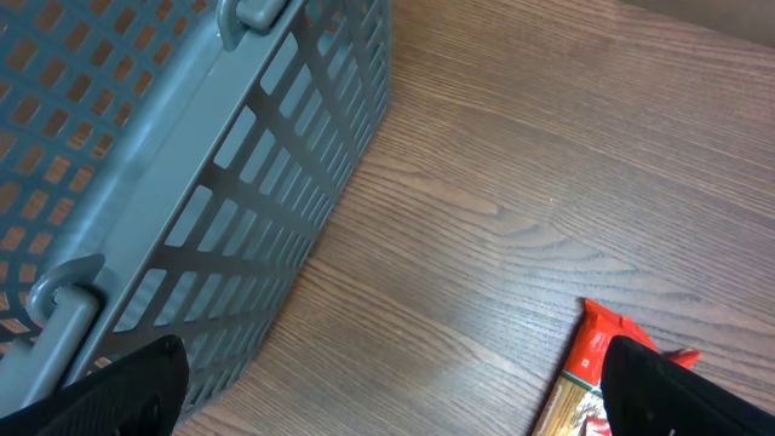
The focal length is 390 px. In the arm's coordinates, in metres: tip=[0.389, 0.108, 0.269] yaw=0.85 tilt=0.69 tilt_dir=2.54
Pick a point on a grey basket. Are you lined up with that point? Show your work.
Grey basket: pixel (189, 120)
Spot straight below the gripper: (416, 323)
Error right in the image ~ -0.072 m
Error up in the image ~ 0.075 m
Image right, in the arm's axes = (cos(yaw), sin(yaw)) = (cos(0.85), sin(0.85)) = (0.660, 0.751)
Image up, in the arm's axes = (-sin(yaw), cos(yaw)) = (-0.751, 0.660)
Move = error right * image right + error up * image up = -0.072 * (0.660, 0.751) + 0.075 * (-0.751, 0.660) = (-0.104, -0.005) m
New position = tip + move = (0.389, 0.108) + (-0.104, -0.005) = (0.285, 0.103) m
Length of the move = sqrt((-0.104)**2 + (-0.005)**2) = 0.104 m
Lined up (within 0.02 m)? 0.104 >= 0.02, so no
